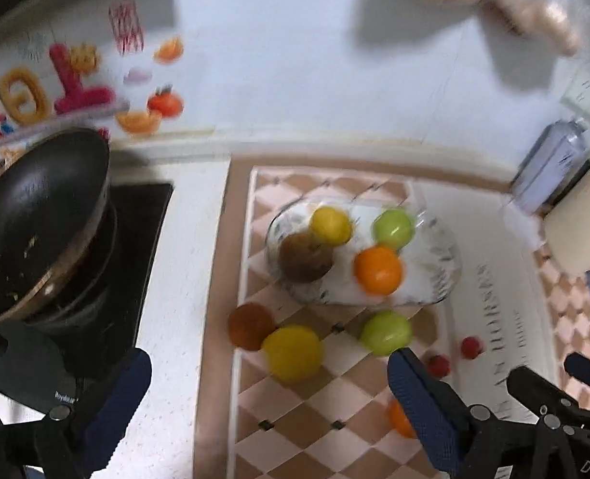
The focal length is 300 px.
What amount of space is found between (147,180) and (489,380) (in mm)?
636

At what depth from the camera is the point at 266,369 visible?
0.32 metres

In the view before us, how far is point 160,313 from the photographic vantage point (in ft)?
1.14

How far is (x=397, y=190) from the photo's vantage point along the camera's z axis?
0.49 metres

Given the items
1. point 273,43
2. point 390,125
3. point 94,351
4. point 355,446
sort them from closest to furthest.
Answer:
1. point 355,446
2. point 94,351
3. point 273,43
4. point 390,125

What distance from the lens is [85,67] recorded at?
0.31m

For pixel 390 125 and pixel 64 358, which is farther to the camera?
pixel 390 125

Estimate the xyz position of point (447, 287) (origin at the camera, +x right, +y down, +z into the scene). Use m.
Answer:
(0.211, 0.061, 0.365)

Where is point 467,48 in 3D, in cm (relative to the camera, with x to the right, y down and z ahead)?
(26.3, -28.8, 31.7)

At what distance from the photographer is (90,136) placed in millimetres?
315

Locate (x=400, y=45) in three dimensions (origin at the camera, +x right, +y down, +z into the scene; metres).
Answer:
(0.154, -0.276, 0.333)

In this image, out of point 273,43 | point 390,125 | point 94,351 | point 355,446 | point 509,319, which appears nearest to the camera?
point 355,446

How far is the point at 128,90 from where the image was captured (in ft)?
1.22

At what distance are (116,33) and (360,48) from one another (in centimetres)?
34.2

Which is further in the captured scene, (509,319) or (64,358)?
(509,319)

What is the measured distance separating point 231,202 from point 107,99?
28.3 centimetres

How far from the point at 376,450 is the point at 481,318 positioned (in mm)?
245

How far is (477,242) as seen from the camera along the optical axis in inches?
17.47

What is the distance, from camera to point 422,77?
0.38 metres

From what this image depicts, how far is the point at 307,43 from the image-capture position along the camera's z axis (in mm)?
340

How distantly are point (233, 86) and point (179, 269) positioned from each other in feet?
0.93

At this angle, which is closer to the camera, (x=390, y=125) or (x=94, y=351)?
(x=94, y=351)

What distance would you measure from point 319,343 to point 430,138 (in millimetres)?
412
